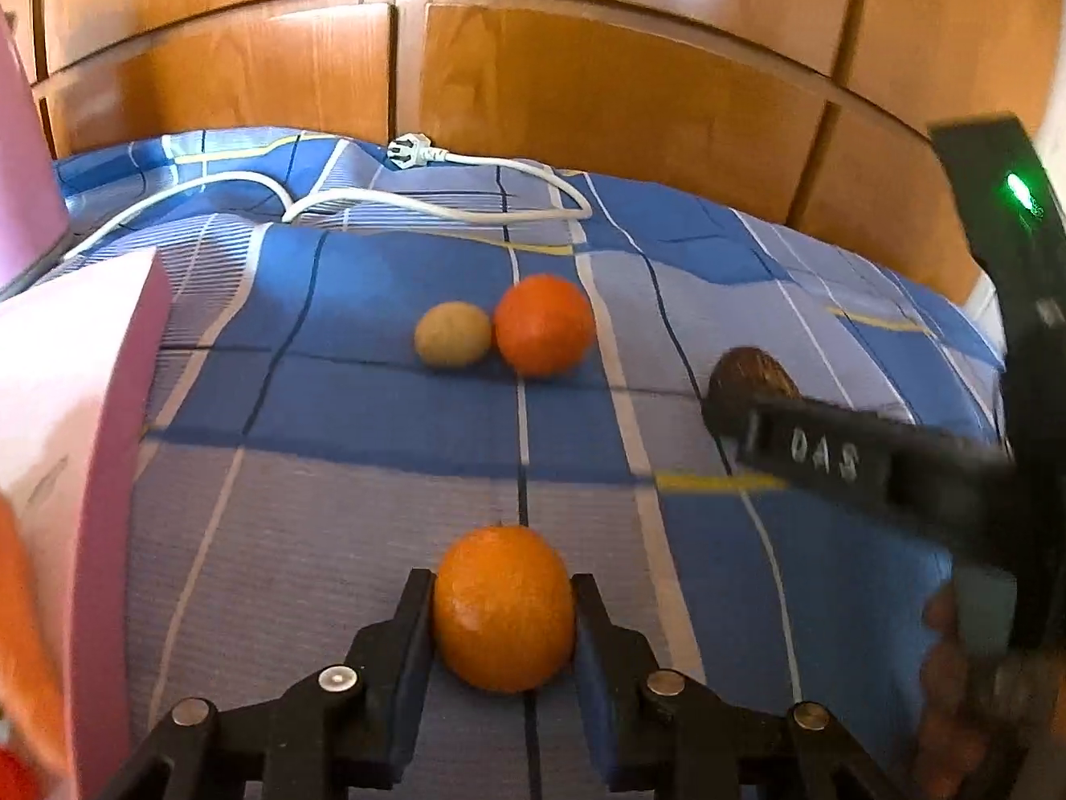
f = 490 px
<question>Compared with the small tan round fruit @ x=455, y=334, does the orange @ x=500, y=599 have more room between it and the photo's top edge?</question>
<answer>Yes</answer>
<question>In a depth map where nearer surfaces are rendered brighter, which of the orange @ x=500, y=599 or the small tan round fruit @ x=455, y=334 would appear brighter?</question>
<answer>The orange</answer>
